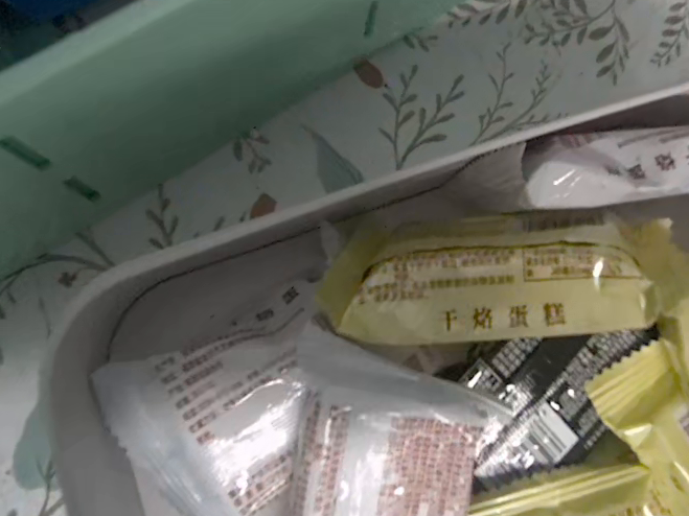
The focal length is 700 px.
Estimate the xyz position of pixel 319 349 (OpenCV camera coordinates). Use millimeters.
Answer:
(-4, 20, 174)

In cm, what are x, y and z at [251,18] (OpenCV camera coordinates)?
(-1.7, -4.4, 13.9)

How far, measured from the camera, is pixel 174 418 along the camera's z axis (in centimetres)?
17.7

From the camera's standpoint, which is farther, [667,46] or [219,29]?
[667,46]

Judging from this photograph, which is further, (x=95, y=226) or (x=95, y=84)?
(x=95, y=226)

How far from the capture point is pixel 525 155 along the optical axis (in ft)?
0.54

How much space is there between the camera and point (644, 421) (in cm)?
18.2

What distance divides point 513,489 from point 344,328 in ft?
0.22

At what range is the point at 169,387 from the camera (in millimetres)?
178

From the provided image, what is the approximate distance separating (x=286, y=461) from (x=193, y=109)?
0.08 meters

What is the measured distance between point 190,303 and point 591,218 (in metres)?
0.11

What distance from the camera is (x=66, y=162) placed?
15.5 cm

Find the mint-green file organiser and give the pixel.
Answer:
(222, 31)

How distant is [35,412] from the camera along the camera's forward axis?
200 mm

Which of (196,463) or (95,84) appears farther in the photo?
(196,463)

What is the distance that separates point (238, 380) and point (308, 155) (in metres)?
0.07

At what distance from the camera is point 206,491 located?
17.8cm

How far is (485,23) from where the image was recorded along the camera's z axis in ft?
0.71
